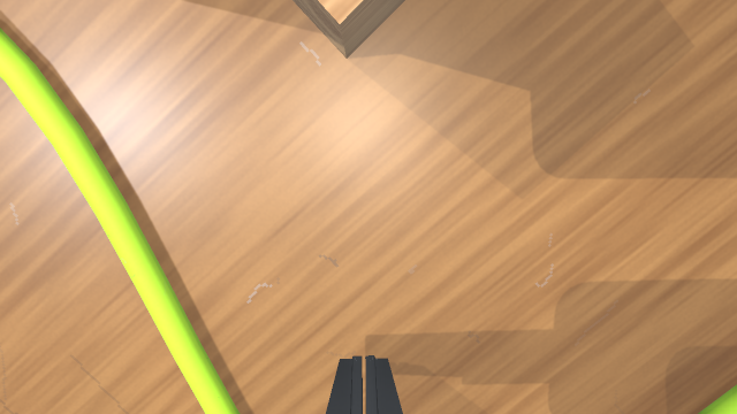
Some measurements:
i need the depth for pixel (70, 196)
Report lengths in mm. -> 98
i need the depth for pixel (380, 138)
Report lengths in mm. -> 97
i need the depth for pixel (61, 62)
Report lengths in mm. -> 92
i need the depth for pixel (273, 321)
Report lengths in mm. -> 105
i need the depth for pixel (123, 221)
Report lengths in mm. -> 94
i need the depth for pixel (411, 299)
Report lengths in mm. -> 105
